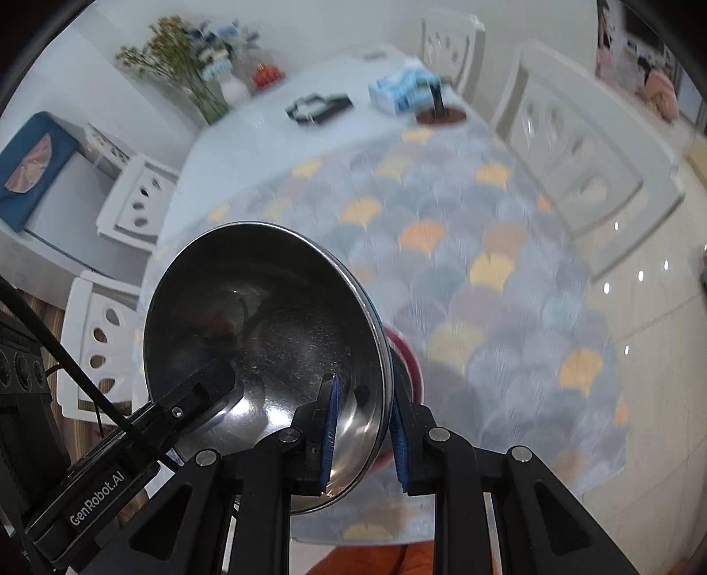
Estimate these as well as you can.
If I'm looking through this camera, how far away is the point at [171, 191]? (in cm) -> about 71.0cm
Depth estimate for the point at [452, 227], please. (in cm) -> about 29.9cm
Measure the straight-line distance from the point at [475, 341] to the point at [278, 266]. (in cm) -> about 21.5cm
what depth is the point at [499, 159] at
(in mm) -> about 304mm
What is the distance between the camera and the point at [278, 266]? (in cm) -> about 11.0cm
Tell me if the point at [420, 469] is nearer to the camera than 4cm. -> no
